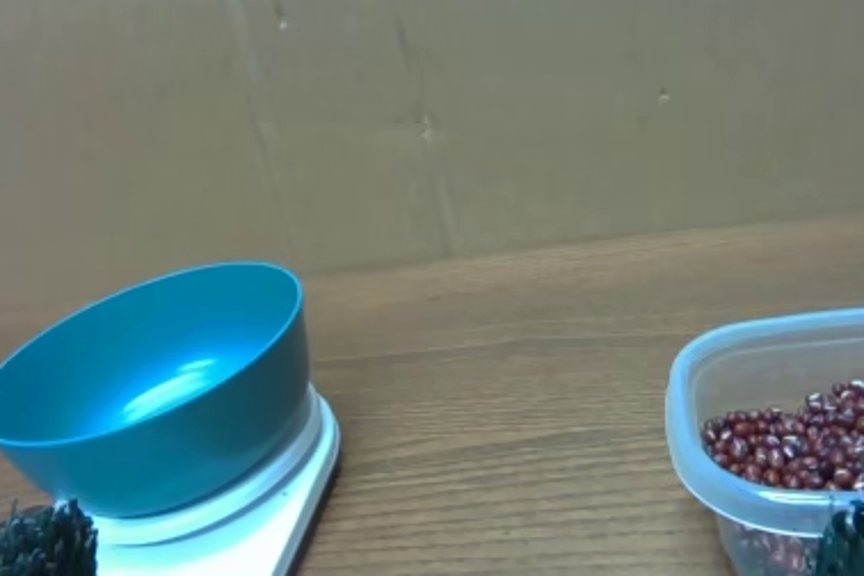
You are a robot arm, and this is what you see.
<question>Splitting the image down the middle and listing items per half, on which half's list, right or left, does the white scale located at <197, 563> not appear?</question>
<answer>right</answer>
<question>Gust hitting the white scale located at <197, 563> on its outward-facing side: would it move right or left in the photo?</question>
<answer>right</answer>
